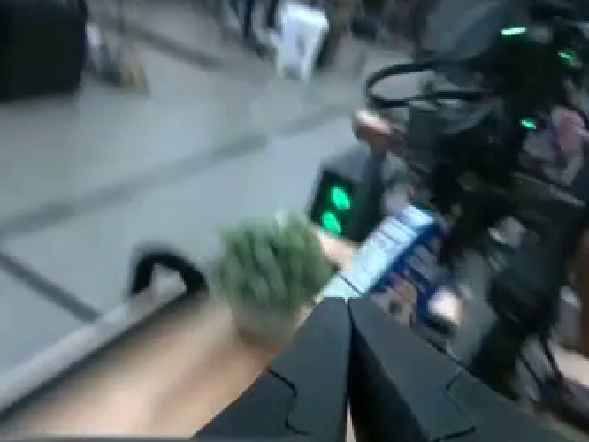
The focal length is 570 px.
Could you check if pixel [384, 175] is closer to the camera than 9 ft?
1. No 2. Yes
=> 2
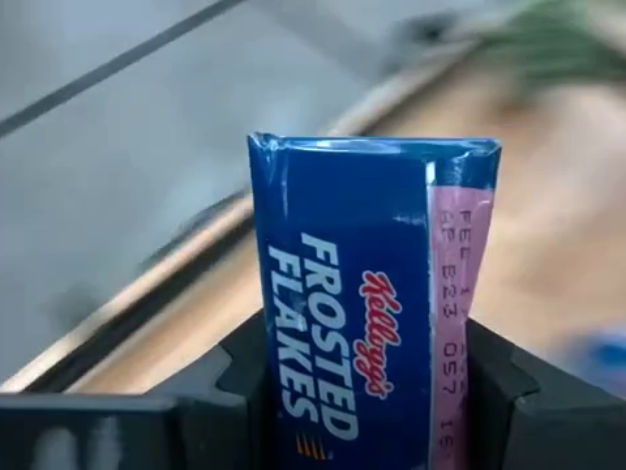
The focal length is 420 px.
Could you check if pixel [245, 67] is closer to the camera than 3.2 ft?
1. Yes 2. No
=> 2
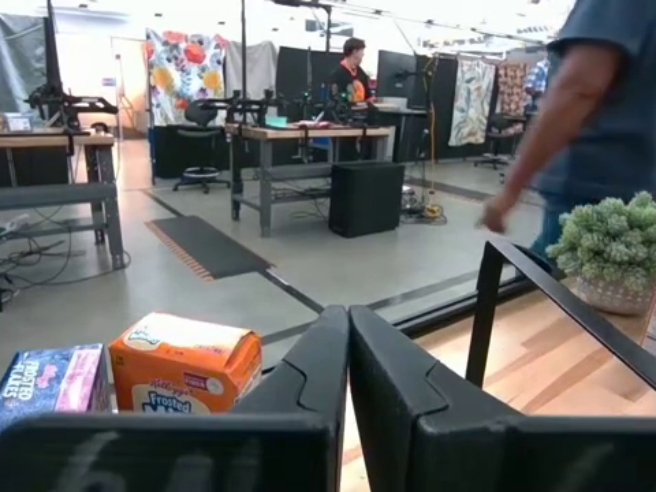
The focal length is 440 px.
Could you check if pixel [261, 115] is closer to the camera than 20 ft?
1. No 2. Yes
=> 2
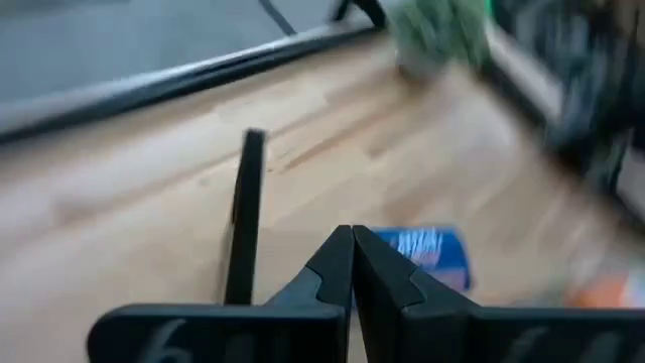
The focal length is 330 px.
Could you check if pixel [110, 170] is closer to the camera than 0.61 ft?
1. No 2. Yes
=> 1
